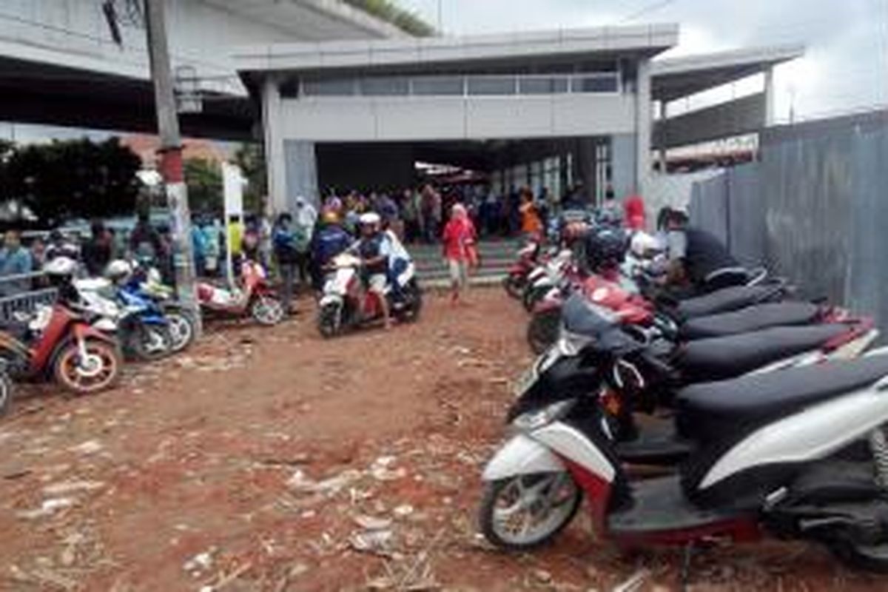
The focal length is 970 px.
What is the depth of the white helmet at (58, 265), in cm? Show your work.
Endpoints: (42, 267), (78, 265)
Physical span ~ 34.9 cm
Span in pixels = sqrt((78 - 42)**2 + (267 - 265)**2) = 36 px
Depth = focal length * physical span / span in pixels = 970 * 34.9 / 36 = 940.4 cm
